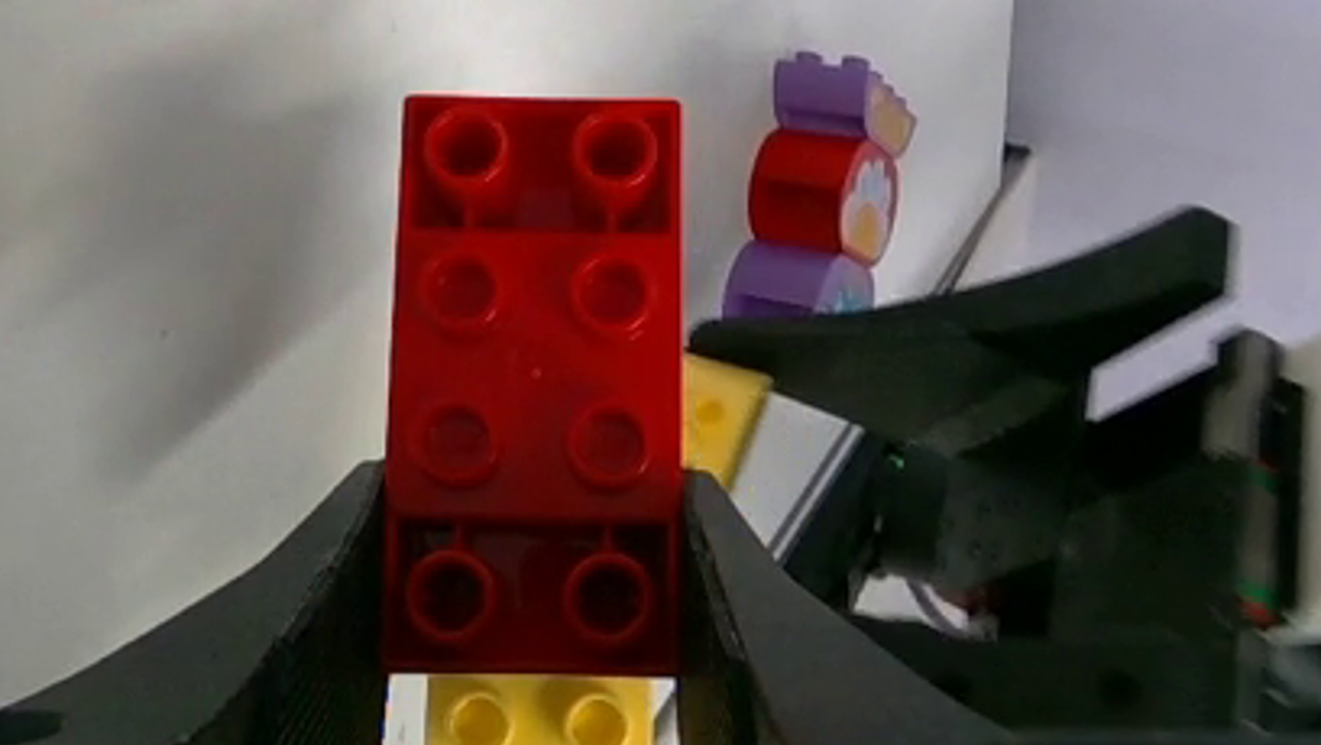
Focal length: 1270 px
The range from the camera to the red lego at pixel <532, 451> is 13 centimetres.
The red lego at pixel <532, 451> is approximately 3 centimetres in width.
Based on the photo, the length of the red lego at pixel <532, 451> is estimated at 6 centimetres.
